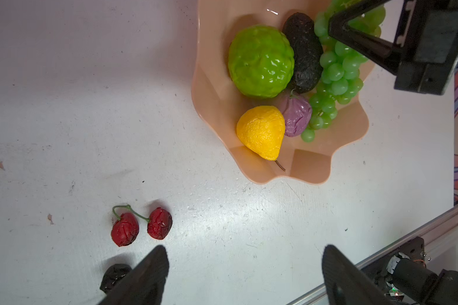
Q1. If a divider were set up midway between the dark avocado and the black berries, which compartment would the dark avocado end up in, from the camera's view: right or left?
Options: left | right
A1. right

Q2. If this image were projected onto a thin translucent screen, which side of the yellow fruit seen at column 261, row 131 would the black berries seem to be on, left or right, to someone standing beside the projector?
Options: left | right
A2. left

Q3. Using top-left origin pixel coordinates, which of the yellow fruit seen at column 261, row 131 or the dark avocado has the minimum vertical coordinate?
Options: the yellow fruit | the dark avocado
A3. the dark avocado

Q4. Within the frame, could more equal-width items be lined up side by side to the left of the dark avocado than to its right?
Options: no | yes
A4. yes

